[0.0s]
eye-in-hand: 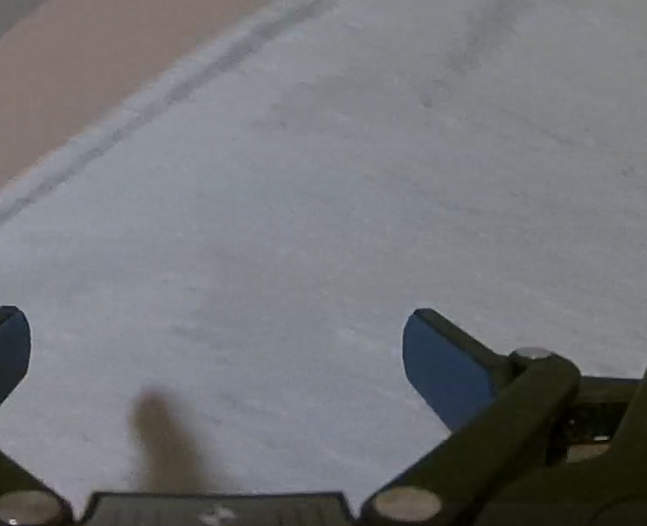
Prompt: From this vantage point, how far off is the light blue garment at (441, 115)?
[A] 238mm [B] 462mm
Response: A

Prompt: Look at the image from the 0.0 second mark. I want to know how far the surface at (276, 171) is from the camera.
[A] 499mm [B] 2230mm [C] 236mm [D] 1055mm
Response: C

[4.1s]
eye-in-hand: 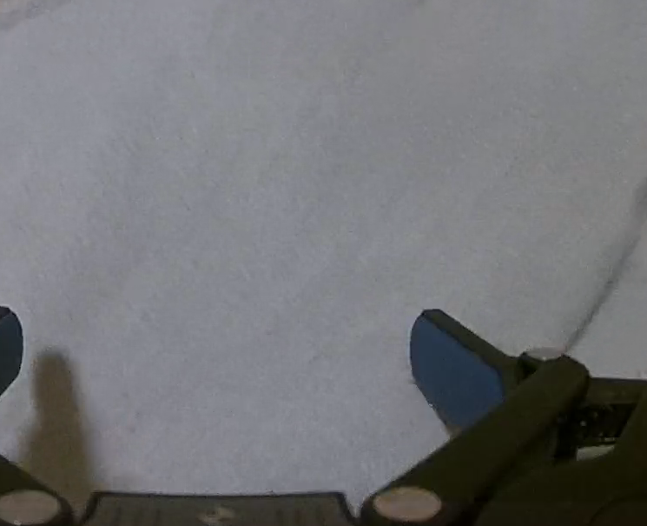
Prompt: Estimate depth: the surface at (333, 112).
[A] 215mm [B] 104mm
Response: A

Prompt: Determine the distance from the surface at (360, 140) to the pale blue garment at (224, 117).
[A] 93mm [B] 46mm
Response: B

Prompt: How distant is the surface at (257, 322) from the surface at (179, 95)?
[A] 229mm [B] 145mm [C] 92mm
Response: C

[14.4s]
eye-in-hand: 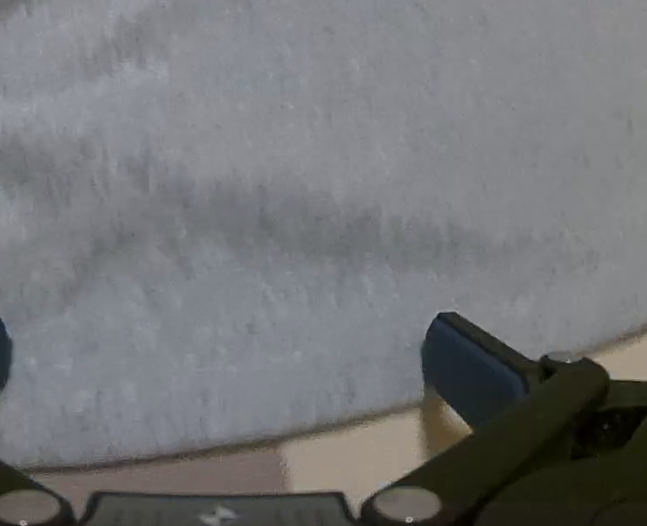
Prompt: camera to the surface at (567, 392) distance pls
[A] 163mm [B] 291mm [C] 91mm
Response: C

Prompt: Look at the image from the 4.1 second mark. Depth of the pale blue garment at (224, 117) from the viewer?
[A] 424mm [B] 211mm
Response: B

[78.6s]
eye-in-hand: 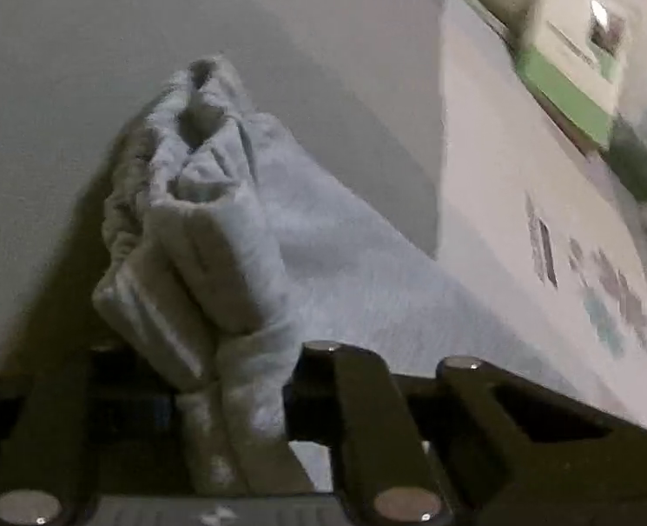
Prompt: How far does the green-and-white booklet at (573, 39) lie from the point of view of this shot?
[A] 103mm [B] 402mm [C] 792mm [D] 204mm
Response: C

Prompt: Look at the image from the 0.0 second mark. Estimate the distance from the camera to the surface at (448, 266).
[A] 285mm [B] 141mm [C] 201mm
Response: C

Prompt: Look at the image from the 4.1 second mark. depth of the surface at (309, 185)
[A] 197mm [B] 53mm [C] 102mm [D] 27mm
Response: A

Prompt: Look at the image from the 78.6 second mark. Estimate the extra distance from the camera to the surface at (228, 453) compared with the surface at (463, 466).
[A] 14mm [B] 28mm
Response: B

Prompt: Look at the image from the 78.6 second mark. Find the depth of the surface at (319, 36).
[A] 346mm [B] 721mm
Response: A

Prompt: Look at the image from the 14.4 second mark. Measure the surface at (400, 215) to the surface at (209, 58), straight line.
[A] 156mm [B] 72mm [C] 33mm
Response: B

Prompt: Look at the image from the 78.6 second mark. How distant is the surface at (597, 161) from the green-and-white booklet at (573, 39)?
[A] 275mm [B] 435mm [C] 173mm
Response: C

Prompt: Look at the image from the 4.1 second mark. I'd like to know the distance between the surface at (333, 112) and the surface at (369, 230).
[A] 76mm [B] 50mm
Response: B

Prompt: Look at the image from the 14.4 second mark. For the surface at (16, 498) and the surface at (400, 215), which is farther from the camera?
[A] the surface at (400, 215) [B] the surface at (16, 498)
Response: A

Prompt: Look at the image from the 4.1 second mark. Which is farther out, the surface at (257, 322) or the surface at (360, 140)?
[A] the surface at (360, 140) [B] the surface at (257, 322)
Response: A

